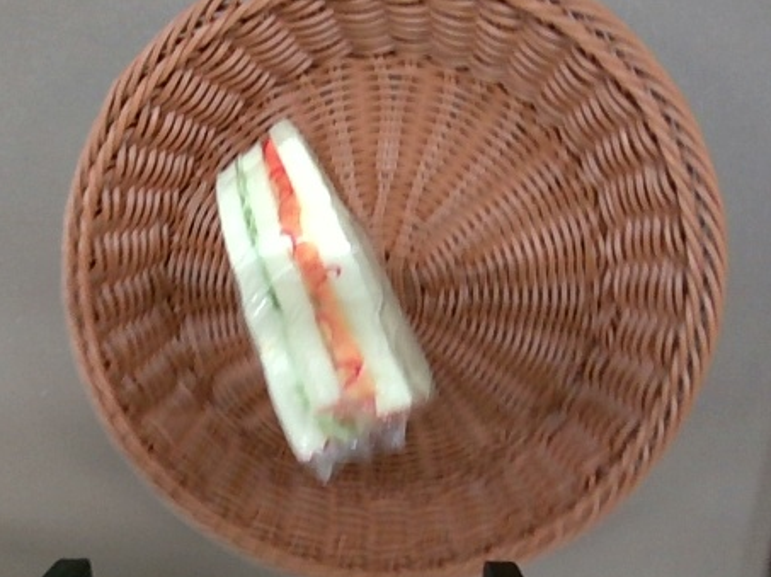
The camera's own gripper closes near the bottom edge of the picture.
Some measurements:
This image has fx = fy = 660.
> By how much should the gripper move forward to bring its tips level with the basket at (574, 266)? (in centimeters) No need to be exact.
About 17 centimeters.
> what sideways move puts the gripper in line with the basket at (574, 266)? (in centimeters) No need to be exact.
13 centimeters to the right.
